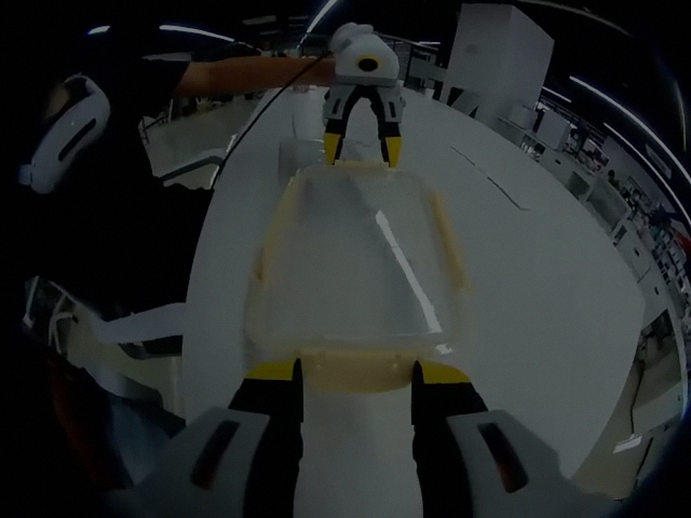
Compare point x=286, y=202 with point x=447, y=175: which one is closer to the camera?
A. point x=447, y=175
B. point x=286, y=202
B
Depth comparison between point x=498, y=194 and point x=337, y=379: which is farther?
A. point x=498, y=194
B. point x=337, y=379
A
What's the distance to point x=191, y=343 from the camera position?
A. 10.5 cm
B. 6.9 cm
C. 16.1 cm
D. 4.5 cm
C
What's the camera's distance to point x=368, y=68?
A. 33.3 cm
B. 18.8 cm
B
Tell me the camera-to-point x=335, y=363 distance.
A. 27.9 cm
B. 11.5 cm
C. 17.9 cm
B
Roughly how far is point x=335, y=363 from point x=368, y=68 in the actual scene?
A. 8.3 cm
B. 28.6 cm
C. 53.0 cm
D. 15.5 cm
B
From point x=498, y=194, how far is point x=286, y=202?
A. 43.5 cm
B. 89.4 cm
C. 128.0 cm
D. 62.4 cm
A
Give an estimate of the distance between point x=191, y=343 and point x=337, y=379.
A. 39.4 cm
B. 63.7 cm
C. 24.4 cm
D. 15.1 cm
D
